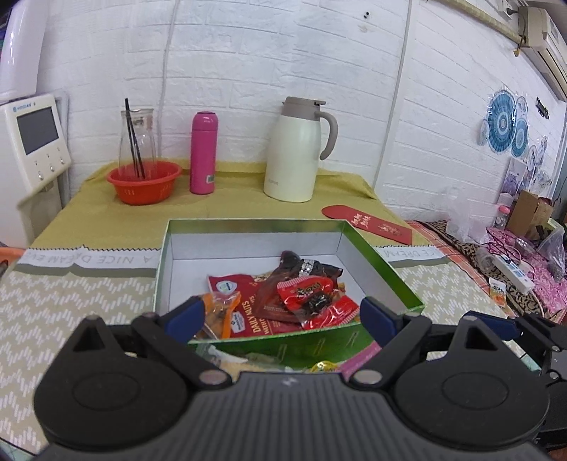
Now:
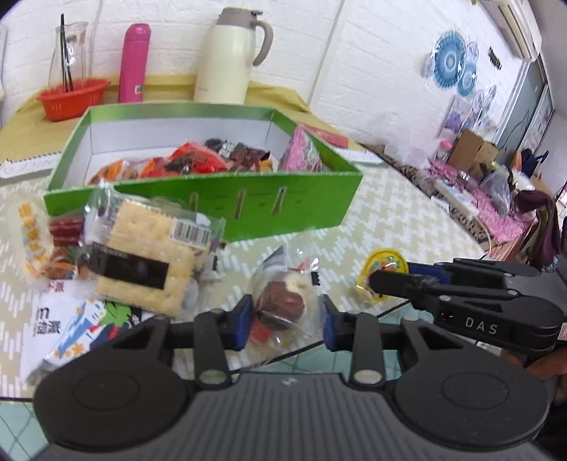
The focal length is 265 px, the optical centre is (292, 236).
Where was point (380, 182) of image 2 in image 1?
[441, 283]
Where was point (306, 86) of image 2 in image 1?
[370, 170]
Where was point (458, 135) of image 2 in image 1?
[515, 198]
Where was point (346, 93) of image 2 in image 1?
[408, 173]
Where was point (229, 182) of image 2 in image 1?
[312, 335]
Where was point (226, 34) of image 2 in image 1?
[292, 128]
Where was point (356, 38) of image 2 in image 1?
[414, 116]
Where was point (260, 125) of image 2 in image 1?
[331, 235]
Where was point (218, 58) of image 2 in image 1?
[286, 151]
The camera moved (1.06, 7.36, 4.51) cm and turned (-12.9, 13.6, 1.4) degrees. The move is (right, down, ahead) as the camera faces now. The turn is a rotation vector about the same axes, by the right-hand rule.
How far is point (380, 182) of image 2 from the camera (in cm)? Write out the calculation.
Same point in image 1: (441, 283)
Lens distortion: too large to triangulate
Depth by eye ≈ 44.4 cm
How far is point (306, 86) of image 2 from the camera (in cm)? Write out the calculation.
Same point in image 1: (370, 170)
Lens distortion: too large to triangulate
Depth by eye ≈ 73.6 cm
